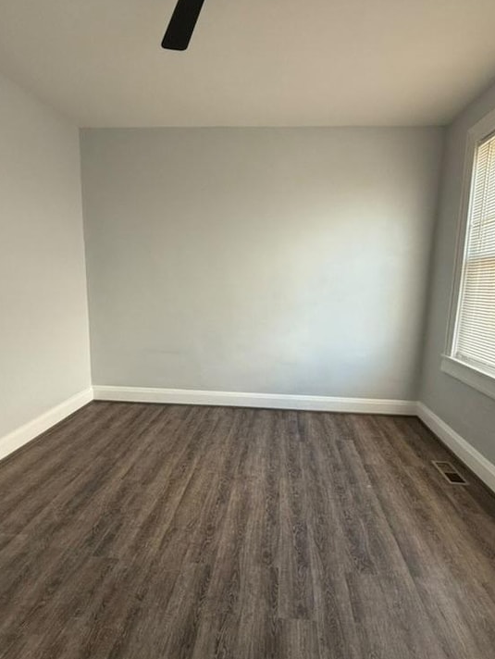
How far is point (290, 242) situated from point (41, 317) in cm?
225

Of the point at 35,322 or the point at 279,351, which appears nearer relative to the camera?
the point at 35,322

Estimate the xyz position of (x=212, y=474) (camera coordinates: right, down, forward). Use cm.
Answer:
(-23, 97, 226)

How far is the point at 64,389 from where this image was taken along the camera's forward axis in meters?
3.14

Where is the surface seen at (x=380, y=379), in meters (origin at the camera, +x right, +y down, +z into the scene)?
(1.31, 0.49, 3.25)

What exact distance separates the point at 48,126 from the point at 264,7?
2.05 meters

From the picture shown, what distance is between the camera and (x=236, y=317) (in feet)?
10.9

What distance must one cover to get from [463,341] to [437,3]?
208cm

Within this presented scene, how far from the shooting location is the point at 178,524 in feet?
5.89

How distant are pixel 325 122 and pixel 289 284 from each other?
4.72 feet

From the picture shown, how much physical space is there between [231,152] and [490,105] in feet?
6.62

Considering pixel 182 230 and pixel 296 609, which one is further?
pixel 182 230

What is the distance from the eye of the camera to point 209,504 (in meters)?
1.95

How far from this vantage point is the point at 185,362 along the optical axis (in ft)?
11.3

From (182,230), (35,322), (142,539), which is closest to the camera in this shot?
(142,539)

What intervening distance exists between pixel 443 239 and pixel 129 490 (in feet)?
10.2

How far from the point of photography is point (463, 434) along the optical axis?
8.03 feet

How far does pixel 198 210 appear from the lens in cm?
321

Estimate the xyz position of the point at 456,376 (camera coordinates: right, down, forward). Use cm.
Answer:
(163, 36, 255)

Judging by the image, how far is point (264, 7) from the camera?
5.40 ft

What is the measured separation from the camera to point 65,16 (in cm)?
177

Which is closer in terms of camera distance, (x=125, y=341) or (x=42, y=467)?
(x=42, y=467)

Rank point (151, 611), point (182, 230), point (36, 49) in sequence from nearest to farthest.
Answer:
point (151, 611), point (36, 49), point (182, 230)
